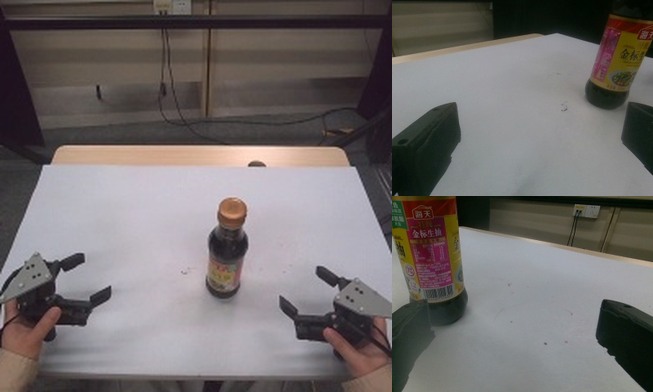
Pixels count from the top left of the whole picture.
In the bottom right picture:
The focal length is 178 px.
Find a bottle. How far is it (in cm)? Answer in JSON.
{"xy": [431, 257], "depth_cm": 16.0}
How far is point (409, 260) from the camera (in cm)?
16.1
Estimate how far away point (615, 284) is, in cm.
29.3
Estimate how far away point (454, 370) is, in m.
0.158
